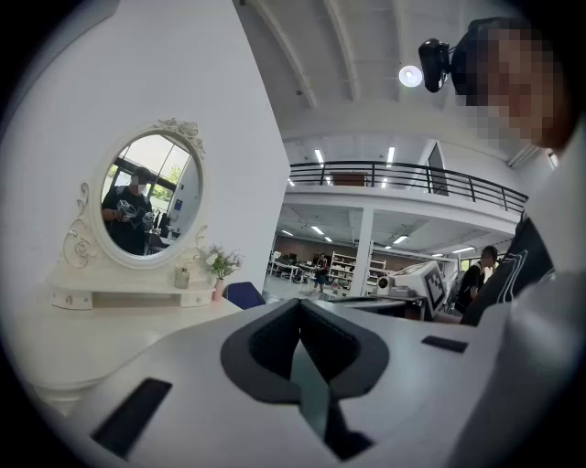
I'd like the distance from the camera to the point at (330, 206). I need it in m. A rough figure will do. Digits only.
3.1
I'd like the distance from the camera to the point at (374, 148). I need it in m. A rough figure will do. Digits only.
4.0
I'd like the distance from the camera to the point at (337, 271). I need it in m. A rough figure will do. Digits only.
5.2
I'd like the distance from the camera to the point at (394, 143). I need it in m. A rough figure will do. Digits only.
3.5
I'd like the distance from the camera to the point at (382, 207). I need it in m. A rough figure will do. Digits only.
2.6
I'd like the distance from the camera to the point at (310, 259). I need it in m. A rough figure will do. Digits only.
5.4
Is the point at (340, 109) in excess of 5.4 meters from the lens? Return a boolean.
false
How far does the point at (394, 143) sit from the point at (337, 271)? I need it in m. A rough figure will do. Digits only.
5.1
